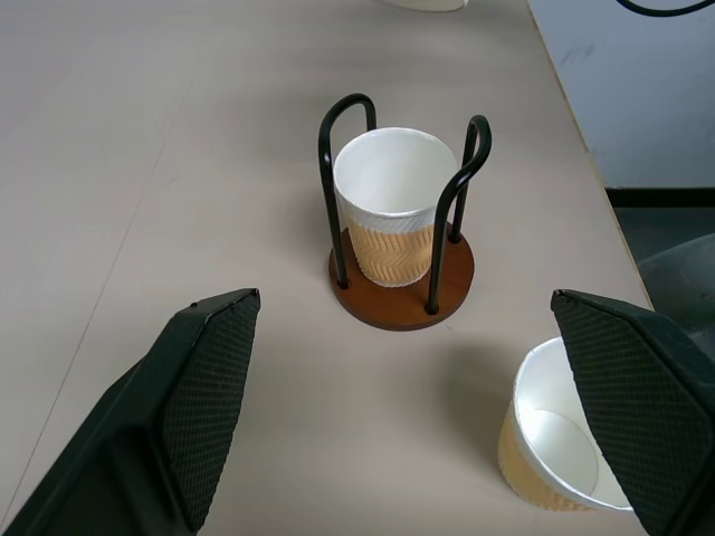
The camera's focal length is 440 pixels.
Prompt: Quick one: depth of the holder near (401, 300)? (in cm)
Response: I'd say 31.6 cm.

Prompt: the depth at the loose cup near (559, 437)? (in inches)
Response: Maybe 10.4 in.

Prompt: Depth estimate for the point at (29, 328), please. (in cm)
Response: It's roughly 33.6 cm from the lens.

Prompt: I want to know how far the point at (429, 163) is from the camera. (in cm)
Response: 27.2 cm, roughly.

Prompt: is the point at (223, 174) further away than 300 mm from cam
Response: Yes

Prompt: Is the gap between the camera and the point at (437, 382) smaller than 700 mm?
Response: Yes

